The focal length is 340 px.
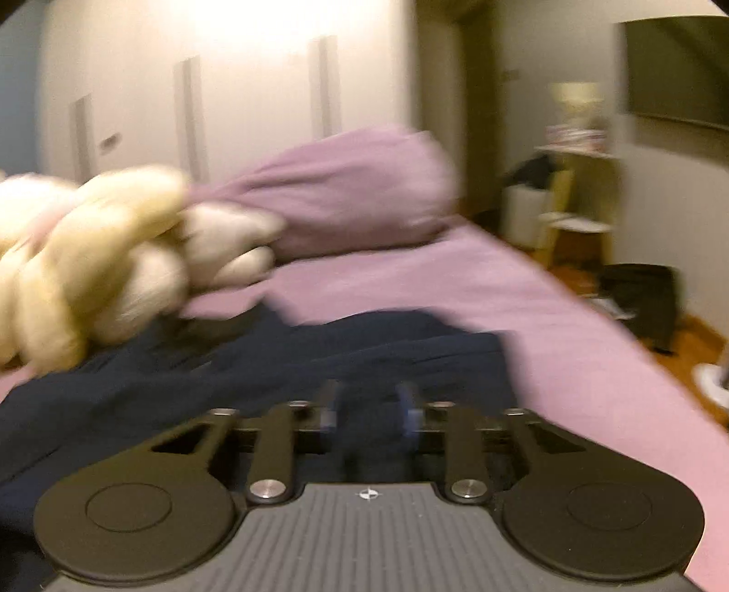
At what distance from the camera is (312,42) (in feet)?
5.05

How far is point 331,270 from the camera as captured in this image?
1.860 feet

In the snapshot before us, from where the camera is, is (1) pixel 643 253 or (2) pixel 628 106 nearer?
(2) pixel 628 106

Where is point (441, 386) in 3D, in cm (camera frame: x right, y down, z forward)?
(5.6, 6.6, 23.8)

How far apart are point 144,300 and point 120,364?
0.12 m

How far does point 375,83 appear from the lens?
1694 mm

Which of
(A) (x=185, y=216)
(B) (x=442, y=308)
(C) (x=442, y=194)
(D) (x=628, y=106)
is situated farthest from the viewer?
(D) (x=628, y=106)

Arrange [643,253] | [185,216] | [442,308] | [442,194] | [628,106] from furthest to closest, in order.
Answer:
[643,253]
[628,106]
[442,194]
[185,216]
[442,308]

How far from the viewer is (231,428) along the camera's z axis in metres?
0.08

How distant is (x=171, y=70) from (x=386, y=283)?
200.2 centimetres

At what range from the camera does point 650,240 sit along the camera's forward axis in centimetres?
130.8

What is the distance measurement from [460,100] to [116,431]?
391.1 centimetres

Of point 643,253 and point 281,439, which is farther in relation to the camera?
point 643,253

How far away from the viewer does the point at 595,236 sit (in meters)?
1.62

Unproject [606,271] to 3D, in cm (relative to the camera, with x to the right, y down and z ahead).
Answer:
(118.0, -13.0, 135.9)

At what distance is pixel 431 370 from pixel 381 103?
6.237 feet

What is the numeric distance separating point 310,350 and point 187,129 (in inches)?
76.50

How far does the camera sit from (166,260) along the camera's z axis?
1.454 feet

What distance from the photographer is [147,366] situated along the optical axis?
305mm

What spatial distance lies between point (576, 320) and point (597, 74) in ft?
6.58

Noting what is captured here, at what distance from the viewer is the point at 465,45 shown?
281.1 centimetres

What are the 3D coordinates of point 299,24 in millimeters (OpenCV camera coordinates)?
(-376, -1569, 1474)

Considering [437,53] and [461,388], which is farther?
[437,53]
